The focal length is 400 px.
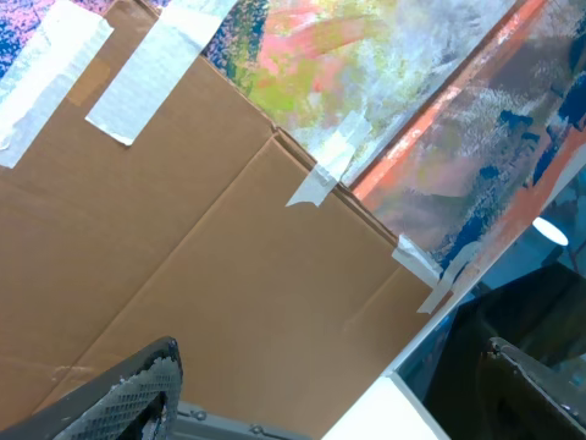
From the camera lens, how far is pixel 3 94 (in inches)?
14.91

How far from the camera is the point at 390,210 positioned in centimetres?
65.3

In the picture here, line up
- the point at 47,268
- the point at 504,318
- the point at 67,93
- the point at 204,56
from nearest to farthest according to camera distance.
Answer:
the point at 67,93 < the point at 204,56 < the point at 47,268 < the point at 504,318

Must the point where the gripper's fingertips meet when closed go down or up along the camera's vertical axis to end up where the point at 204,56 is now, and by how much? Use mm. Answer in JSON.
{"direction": "up", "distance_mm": 206}

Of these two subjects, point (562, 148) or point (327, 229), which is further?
point (562, 148)

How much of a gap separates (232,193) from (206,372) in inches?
12.35

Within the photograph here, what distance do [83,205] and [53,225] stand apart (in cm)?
3.6

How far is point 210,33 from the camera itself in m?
0.418

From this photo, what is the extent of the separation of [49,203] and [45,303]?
0.422 feet

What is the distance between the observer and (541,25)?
1.960 feet

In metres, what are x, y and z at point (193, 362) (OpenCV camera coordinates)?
(-0.152, 0.219, 0.624)

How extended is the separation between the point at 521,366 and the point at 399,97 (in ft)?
1.758

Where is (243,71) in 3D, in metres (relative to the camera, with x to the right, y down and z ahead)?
(-0.055, -0.167, 0.452)

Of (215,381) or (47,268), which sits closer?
(47,268)

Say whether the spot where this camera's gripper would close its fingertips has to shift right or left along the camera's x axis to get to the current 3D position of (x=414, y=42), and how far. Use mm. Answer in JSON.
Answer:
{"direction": "right", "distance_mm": 157}

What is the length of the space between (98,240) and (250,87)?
9.69 inches

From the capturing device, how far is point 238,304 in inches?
23.92

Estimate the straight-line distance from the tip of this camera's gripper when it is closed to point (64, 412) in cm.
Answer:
5.2

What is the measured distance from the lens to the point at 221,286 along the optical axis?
0.577 m

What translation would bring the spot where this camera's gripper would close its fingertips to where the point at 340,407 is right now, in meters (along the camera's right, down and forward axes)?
(0.099, 0.385, 0.783)

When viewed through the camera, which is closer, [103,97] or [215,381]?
[103,97]

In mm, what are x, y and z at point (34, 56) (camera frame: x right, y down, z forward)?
(-230, -146, 373)

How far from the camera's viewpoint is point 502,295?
97.0cm

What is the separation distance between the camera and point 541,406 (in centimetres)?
6.6

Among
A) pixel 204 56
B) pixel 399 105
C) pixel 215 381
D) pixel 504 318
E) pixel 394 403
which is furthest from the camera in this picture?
pixel 504 318

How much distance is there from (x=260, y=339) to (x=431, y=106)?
1.508ft

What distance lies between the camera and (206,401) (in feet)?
2.234
